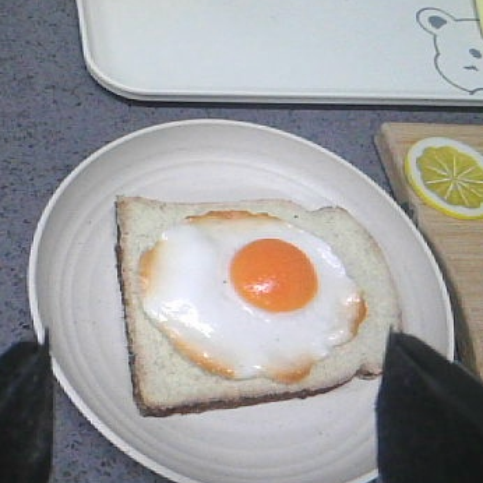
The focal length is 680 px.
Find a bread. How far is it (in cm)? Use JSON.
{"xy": [171, 384], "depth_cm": 28.7}
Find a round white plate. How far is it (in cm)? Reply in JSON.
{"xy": [300, 448], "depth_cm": 29.7}
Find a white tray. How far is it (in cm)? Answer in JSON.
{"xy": [334, 9], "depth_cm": 50.5}
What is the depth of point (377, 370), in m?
0.314
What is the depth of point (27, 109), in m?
0.382
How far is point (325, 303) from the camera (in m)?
0.321
